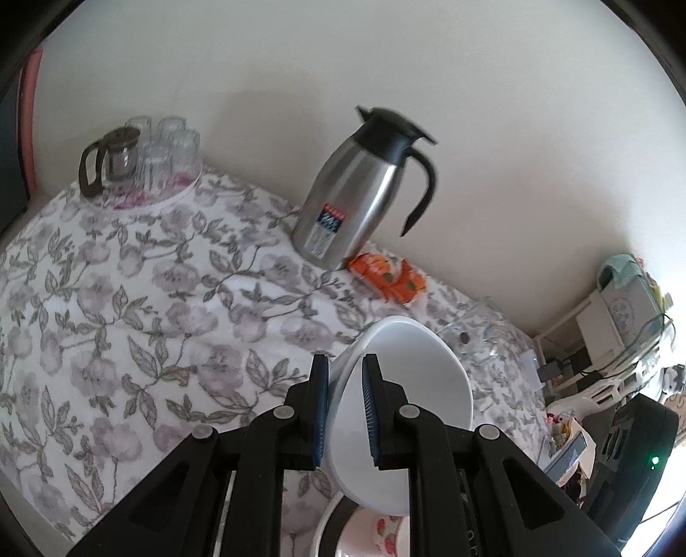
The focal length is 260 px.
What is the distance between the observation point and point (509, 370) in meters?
0.536

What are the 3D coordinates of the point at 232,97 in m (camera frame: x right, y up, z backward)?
(-0.217, 0.393, -0.380)

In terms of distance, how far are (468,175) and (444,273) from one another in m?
0.252

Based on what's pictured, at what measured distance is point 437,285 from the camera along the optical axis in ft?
1.922

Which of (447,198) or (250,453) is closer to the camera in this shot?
(250,453)

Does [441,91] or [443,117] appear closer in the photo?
[441,91]

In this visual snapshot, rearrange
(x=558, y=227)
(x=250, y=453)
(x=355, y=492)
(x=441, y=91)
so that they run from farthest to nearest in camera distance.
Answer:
(x=558, y=227) > (x=441, y=91) > (x=355, y=492) > (x=250, y=453)

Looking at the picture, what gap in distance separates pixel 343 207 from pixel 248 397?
0.287 m

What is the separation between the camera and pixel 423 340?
155 mm

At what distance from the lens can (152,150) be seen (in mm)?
314

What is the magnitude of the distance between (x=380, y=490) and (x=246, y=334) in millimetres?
266

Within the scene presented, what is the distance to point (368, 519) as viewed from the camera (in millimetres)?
207

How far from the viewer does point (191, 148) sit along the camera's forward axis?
382 millimetres

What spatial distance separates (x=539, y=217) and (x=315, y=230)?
505 mm

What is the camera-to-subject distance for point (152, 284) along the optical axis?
295 mm

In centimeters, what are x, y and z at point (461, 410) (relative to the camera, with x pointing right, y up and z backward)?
(8.2, -8.0, -15.6)

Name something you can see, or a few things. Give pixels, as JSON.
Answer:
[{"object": "glass pot", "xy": [120, 160]}]

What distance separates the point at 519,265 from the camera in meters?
0.560
